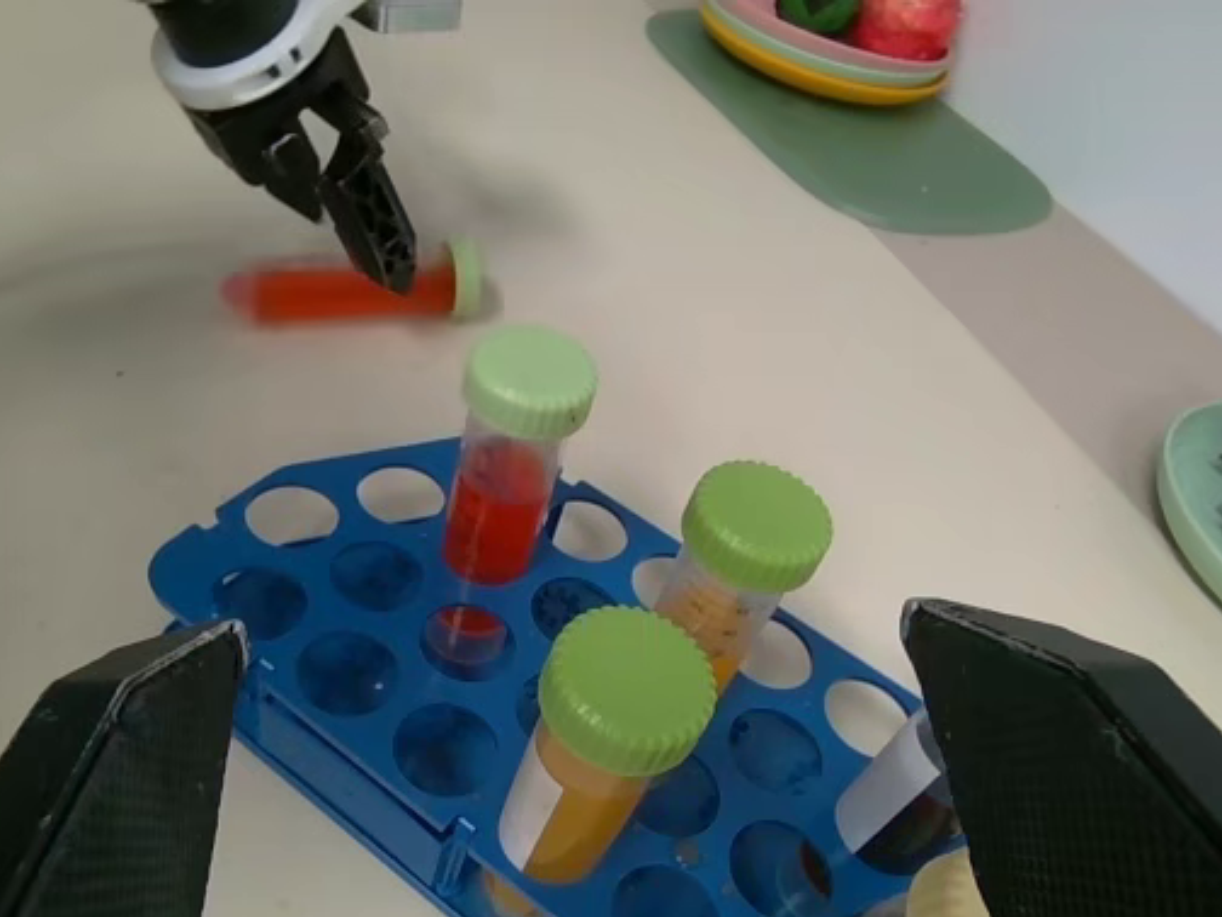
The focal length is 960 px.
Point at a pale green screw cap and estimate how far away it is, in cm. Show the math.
Pixel: (626, 690)
Edges: (551, 653), (703, 729)
Apparent size = √((703 − 551)² + (729 − 653)²) = 170 px
Physical size ≈ 3.3 cm
Depth = focal length × physical size / apparent size = 960 × 3.3 / 170 = 18.6 cm
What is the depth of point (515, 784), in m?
0.23
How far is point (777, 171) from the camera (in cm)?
59.4
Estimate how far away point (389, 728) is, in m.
0.25
